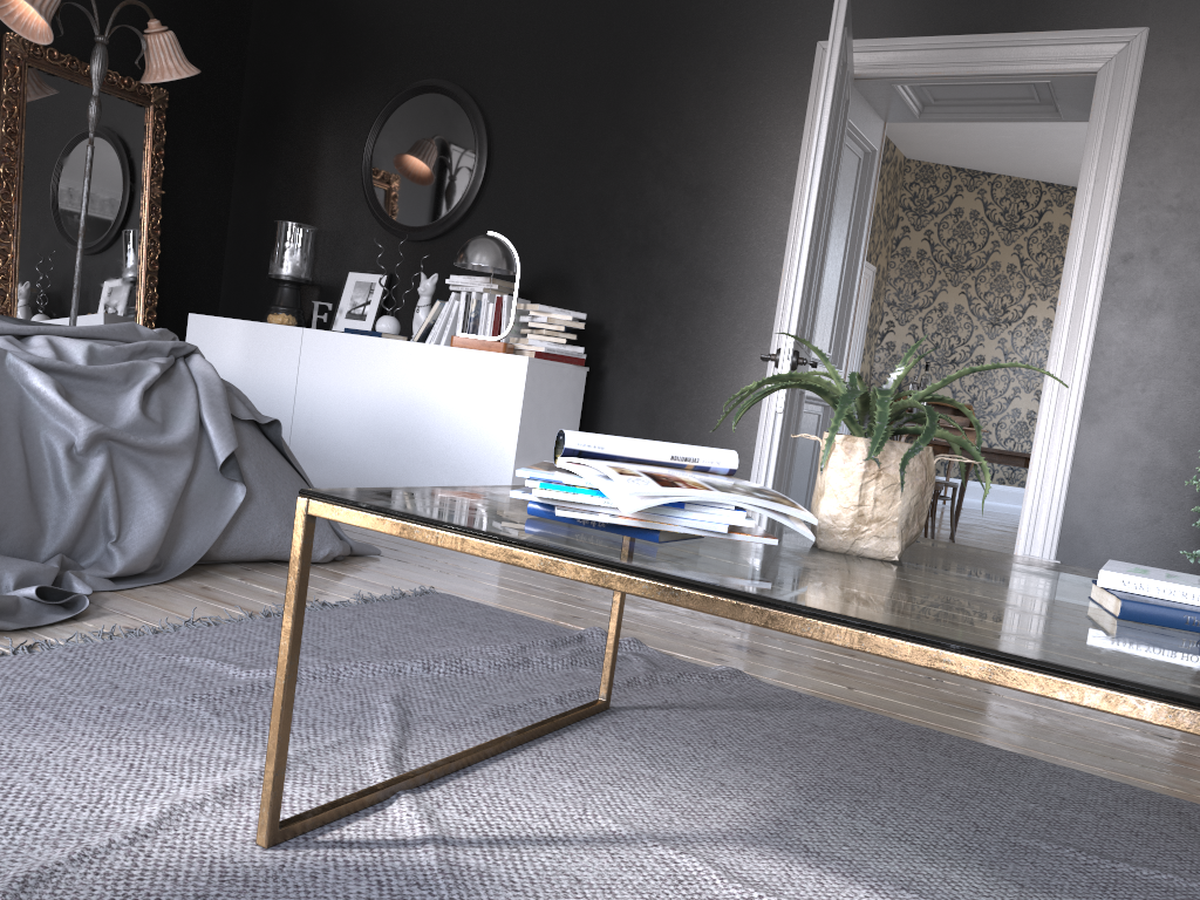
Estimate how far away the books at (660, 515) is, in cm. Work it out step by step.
Opposite edges: (526, 486), (748, 521)
Real size ≈ 34.8 cm
Size in the image = √((748 - 526)² + (521 - 486)²) = 225 px
Focal length ≈ 1040 px
Depth = focal length × real size / size in the image = 1040 × 34.8 / 225 = 160.9 cm
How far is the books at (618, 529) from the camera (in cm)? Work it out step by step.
Opposite edges: (527, 508), (683, 540)
Real size ≈ 24.9 cm
Size in the image = √((683 - 527)² + (540 - 508)²) = 159 px
Depth = focal length × real size / size in the image = 1040 × 24.9 / 159 = 162.9 cm
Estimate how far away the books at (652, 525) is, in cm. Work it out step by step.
Opposite edges: (554, 511), (777, 540)
Real size ≈ 34.6 cm
Size in the image = √((777 - 554)² + (540 - 511)²) = 225 px
Depth = focal length × real size / size in the image = 1040 × 34.6 / 225 = 159.9 cm
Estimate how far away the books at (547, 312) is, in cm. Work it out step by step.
Opposite edges: (517, 307), (586, 319)
Real size ≈ 35.6 cm
Size in the image = √((586 - 517)² + (319 - 307)²) = 70 px
Depth = focal length × real size / size in the image = 1040 × 35.6 / 70 = 528.9 cm
